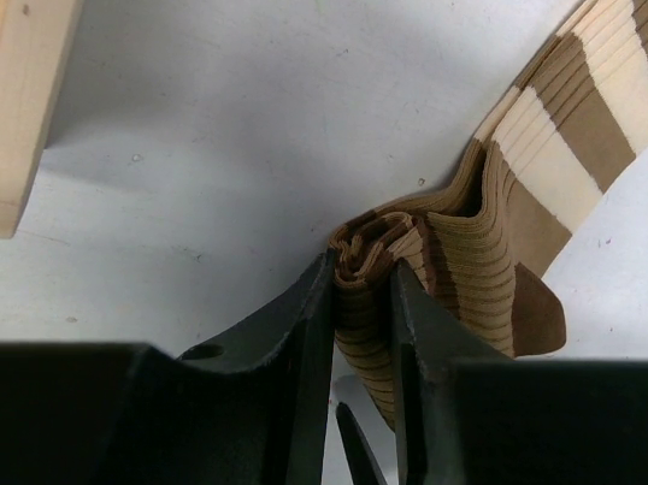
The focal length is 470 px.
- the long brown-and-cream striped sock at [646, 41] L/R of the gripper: Right.
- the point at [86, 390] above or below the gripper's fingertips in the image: Below.
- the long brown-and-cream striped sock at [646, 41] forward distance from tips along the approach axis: 9.0 cm.
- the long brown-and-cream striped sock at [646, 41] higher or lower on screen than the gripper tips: Higher.
